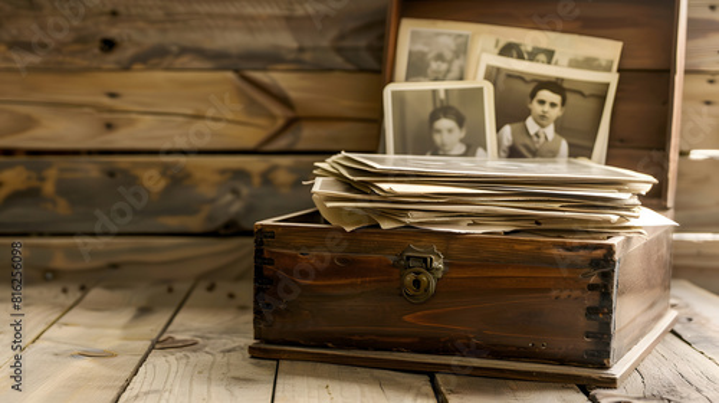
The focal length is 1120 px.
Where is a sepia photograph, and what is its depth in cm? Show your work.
Location: (550, 108)
Opposite edges: (478, 78), (607, 127)
Size in the image = sqrt((607 - 478)**2 + (127 - 78)**2) = 138 px
True size ~ 10.2 cm
Depth = focal length * true size / size in the image = 1120 * 10.2 / 138 = 82.8 cm
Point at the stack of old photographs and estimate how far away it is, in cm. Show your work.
Location: (482, 196)
Opposite edges: (315, 187), (672, 222)
Size in the image = sqrt((672 - 315)**2 + (222 - 187)**2) = 359 px
True size ~ 20.9 cm
Depth = focal length * true size / size in the image = 1120 * 20.9 / 359 = 65.2 cm
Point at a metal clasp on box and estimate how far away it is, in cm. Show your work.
Location: (419, 272)
Opposite edges: (414, 302), (423, 248)
Size in the image = sqrt((423 - 414)**2 + (302 - 248)**2) = 55 px
True size ~ 3.3 cm
Depth = focal length * true size / size in the image = 1120 * 3.3 / 55 = 67.2 cm
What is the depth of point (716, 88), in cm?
87.8
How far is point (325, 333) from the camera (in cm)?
67.9
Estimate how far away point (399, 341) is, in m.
0.670
